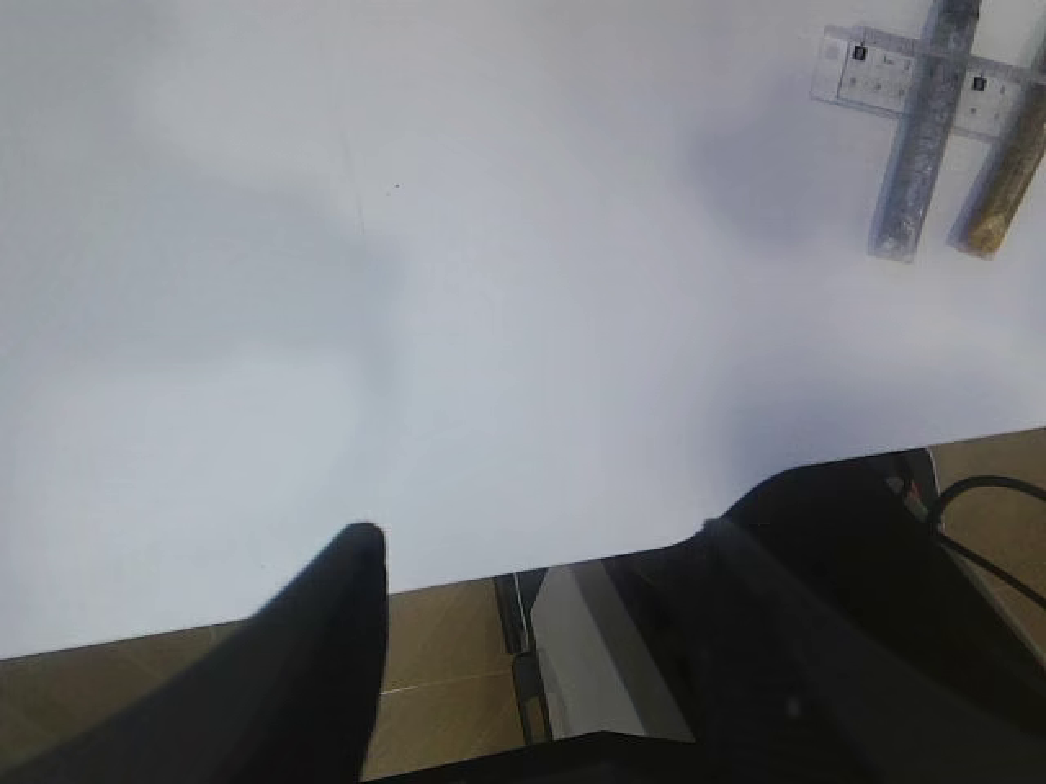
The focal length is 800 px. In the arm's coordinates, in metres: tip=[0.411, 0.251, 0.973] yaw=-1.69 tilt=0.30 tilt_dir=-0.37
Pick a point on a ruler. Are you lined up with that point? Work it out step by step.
Ruler: pixel (867, 71)
Going straight down, the gripper lands at: (493, 406)
Offset right in the picture ≈ 0.150 m
Offset up in the picture ≈ 0.135 m
Picture right, in the arm's axes = (cos(yaw), sin(yaw)) = (cos(-1.69), sin(-1.69)) = (-0.119, -0.993)
Picture up, in the arm's axes = (-sin(yaw), cos(yaw)) = (0.993, -0.119)
Move = offset right × picture right + offset up × picture up = 0.150 × (-0.119, -0.993) + 0.135 × (0.993, -0.119) = (0.116, -0.165) m
Target = tip + move = (0.411, 0.251) + (0.116, -0.165) = (0.527, 0.086) m
Length of the move = √(0.116² + (-0.165)²) = 0.202 m
Lined up (within 0.02 m)? 0.202 ≥ 0.02, so no
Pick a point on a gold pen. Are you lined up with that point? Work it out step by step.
Gold pen: pixel (1002, 182)
Going straight down, the gripper lands at: (493, 406)
Offset right in the picture ≈ 0.205 m
Offset up in the picture ≈ 0.091 m
Picture right, in the arm's axes = (cos(yaw), sin(yaw)) = (cos(-1.69), sin(-1.69)) = (-0.119, -0.993)
Picture up, in the arm's axes = (-sin(yaw), cos(yaw)) = (0.993, -0.119)
Move = offset right × picture right + offset up × picture up = 0.205 × (-0.119, -0.993) + 0.091 × (0.993, -0.119) = (0.066, -0.214) m
Target = tip + move = (0.411, 0.251) + (0.066, -0.214) = (0.477, 0.037) m
Length of the move = √(0.066² + (-0.214)²) = 0.224 m
Lined up (within 0.02 m)? 0.224 ≥ 0.02, so no
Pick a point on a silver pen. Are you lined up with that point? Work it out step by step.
Silver pen: pixel (922, 129)
Going straight down, the gripper lands at: (493, 406)
Offset right in the picture ≈ 0.171 m
Offset up in the picture ≈ 0.111 m
Picture right, in the arm's axes = (cos(yaw), sin(yaw)) = (cos(-1.69), sin(-1.69)) = (-0.119, -0.993)
Picture up, in the arm's axes = (-sin(yaw), cos(yaw)) = (0.993, -0.119)
Move = offset right × picture right + offset up × picture up = 0.171 × (-0.119, -0.993) + 0.111 × (0.993, -0.119) = (0.090, -0.183) m
Target = tip + move = (0.411, 0.251) + (0.090, -0.183) = (0.501, 0.068) m
Length of the move = √(0.090² + (-0.183)²) = 0.204 m
Lined up (within 0.02 m)? 0.204 ≥ 0.02, so no
